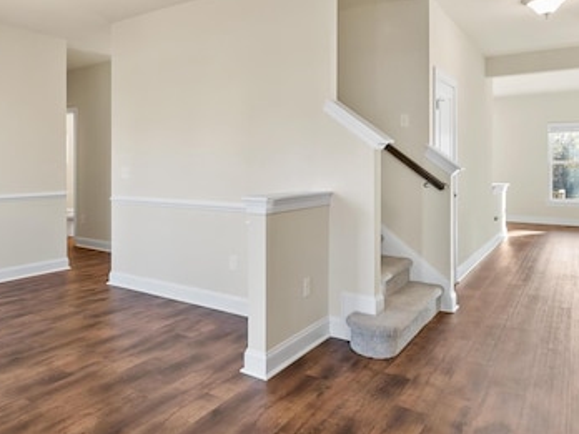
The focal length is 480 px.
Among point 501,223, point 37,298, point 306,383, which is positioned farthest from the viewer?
point 501,223

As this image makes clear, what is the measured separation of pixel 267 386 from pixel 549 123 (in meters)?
9.70

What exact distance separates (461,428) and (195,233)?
255 centimetres

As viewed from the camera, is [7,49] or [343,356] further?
[7,49]

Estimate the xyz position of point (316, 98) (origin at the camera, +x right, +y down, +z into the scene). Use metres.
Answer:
(0.19, -0.90, 3.58)

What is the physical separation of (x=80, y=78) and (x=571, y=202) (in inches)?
381

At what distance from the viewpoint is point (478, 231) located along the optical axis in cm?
664

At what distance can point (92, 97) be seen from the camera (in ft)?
22.1

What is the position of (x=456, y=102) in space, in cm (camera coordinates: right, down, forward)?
(179, -130, 548)

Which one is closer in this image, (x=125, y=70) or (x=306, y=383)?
(x=306, y=383)

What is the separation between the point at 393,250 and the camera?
480 cm

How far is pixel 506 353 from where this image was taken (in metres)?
3.64

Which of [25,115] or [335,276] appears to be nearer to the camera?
[335,276]

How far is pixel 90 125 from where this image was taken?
6.80 metres

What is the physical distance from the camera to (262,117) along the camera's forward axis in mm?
3844

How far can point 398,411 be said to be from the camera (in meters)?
2.73

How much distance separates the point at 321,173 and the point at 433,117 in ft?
5.08

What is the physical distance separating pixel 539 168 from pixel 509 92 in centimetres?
175

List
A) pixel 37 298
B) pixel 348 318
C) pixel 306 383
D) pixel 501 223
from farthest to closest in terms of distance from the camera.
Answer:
pixel 501 223 > pixel 37 298 > pixel 348 318 > pixel 306 383

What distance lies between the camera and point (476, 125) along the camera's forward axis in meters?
6.71

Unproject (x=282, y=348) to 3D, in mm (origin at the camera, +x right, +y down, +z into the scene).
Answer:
(-74, 800, 3144)

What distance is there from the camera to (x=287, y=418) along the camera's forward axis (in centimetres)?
257

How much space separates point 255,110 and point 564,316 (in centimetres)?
308
